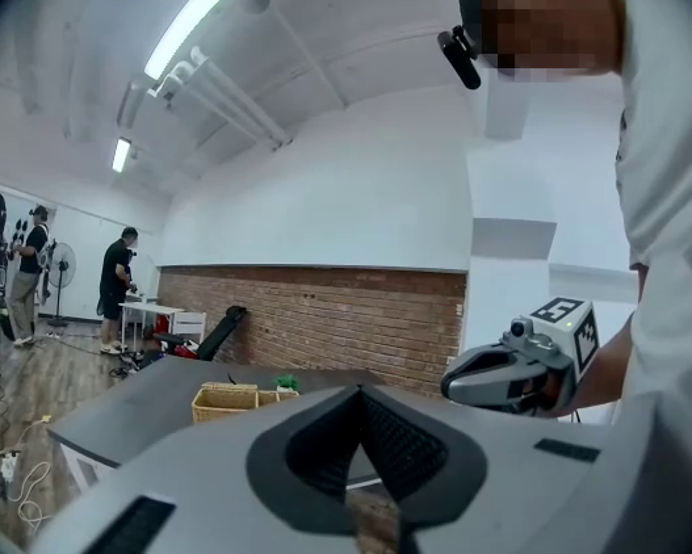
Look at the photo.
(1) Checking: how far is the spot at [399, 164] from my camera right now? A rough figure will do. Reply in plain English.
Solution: The estimated depth of the spot at [399, 164] from the camera is 129 centimeters.
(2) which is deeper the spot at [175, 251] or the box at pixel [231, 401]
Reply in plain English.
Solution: In this photo, of the spot at [175, 251] and the box at pixel [231, 401], the more distant one is the spot at [175, 251].
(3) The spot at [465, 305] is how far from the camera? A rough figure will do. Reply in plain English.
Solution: The image puts the spot at [465, 305] at a depth of 102 centimeters.
